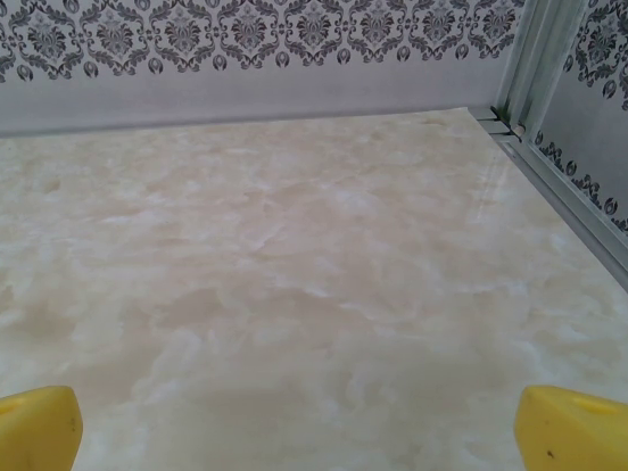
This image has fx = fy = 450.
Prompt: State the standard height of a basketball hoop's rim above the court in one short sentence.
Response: A standard basketball rim is 10 feet (about 3.05 metres) above the court.

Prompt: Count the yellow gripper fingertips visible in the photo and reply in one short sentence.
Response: There are two yellow gripper fingertips.

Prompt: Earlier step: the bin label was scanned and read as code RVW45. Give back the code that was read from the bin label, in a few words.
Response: RVW45

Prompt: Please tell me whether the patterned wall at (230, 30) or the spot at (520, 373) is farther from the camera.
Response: the patterned wall at (230, 30)

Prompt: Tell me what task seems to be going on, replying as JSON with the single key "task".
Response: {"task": "unclear"}

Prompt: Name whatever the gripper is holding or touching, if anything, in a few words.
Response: Nothing visible

